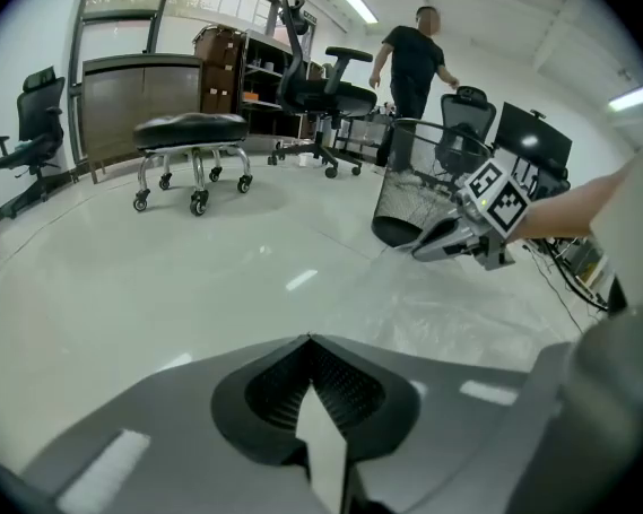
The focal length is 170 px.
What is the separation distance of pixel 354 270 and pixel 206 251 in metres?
0.267

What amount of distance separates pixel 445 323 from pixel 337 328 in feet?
0.606

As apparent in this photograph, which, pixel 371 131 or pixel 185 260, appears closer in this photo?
pixel 185 260

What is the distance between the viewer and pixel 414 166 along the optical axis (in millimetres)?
313

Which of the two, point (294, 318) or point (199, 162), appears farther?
point (199, 162)

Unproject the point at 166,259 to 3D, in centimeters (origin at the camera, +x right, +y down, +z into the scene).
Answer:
(-26.4, 0.4, 23.0)

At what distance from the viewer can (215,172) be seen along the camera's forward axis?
561mm

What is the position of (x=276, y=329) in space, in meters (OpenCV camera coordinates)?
(-0.052, 0.085, 0.188)

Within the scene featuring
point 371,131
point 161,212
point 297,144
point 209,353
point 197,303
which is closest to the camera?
point 209,353

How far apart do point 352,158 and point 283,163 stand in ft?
1.625

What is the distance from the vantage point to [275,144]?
6.221 feet

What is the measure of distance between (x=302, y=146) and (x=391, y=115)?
7.983 feet

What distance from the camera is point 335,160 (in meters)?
0.892

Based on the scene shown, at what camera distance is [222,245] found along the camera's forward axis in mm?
286

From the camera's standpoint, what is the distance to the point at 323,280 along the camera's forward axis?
269mm

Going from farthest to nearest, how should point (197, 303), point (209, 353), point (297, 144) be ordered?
1. point (297, 144)
2. point (197, 303)
3. point (209, 353)

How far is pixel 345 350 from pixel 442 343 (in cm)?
21.2

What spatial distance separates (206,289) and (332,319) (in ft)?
0.584

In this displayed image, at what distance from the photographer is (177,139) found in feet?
0.835

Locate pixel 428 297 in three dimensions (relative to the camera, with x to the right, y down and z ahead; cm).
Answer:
(19.3, 7.3, 27.7)

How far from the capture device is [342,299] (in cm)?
24.4

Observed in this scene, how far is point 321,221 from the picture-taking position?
436mm

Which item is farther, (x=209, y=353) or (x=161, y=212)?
(x=161, y=212)
